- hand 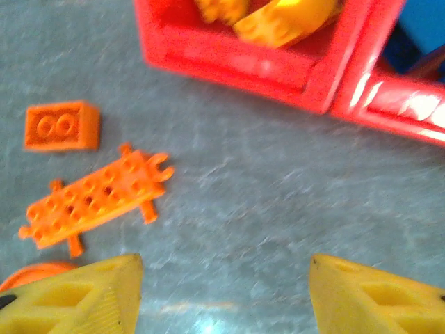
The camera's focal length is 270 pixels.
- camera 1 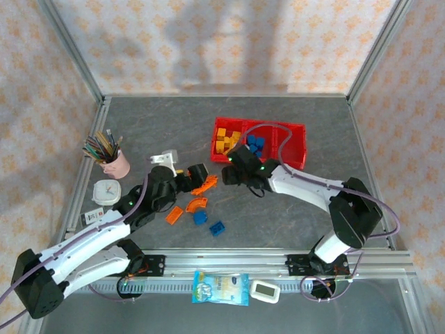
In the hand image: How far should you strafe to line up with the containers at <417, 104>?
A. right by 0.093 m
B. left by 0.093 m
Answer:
A
